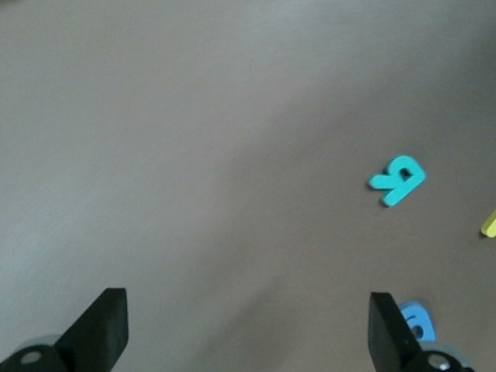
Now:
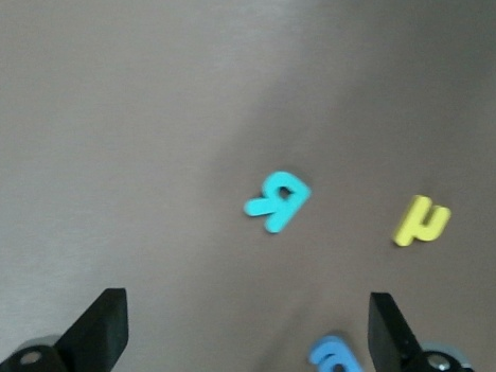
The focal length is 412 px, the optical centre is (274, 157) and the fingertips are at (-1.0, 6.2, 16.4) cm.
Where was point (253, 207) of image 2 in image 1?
[377, 181]
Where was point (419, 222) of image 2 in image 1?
out of view
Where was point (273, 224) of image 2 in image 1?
[391, 198]
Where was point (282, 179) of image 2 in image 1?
[405, 162]
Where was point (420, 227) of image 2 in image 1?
out of view
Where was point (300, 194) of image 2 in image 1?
[417, 176]
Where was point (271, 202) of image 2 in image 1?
[392, 180]
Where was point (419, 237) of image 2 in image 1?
out of view
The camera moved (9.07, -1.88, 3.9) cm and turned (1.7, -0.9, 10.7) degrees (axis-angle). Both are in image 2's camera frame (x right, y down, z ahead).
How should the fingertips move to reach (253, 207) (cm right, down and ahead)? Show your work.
Same point in image 1: (377, 181)
Lens distortion: small
Corrected for the turn = (377, 181) rotated by (-1.7, 0.9, -10.7) degrees = (388, 173)
Shift in x = 388 - 253 = 135 px
Pixels from centre = 388 - 274 = 114 px
Depth = (focal length * move right - pixels from centre * move ahead) / shift = (412 * 9.07 - 114 * 3.9) / 135 = (3736.84 - 444.6) / 135 = 3292.24 / 135 = 24.4 cm
Right of the camera = (x - centre x) * depth / focal length = (253 - 274) * 24.4 / 412 = -1.2 cm
Down from the camera = (y - centre y) * depth / focal length = (207 - 157) * 24.4 / 412 = 3.0 cm
Offset = (right, down, depth) - fingertips = (-1.2, 3.0, 24.4) - (-1.0, 6.2, 16.4) = (-0.2, -3.2, 8.0) cm
Would the fingertips close on that exact spot? no
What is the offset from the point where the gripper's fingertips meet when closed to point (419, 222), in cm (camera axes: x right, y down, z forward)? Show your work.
Same point in image 1: out of view, so can't triangulate
Depth by eye ~ 25.4 cm
Right of the camera = (x - centre x) * depth / focal length = (419 - 274) * 25.4 / 412 = 8.9 cm
Down from the camera = (y - centre y) * depth / focal length = (222 - 157) * 25.4 / 412 = 4.0 cm
Offset = (right, down, depth) - fingertips = (8.9, 4.0, 25.4) - (-1.0, 6.2, 16.4) = (9.9, -2.2, 9.0) cm
Would the fingertips close on that exact spot? no
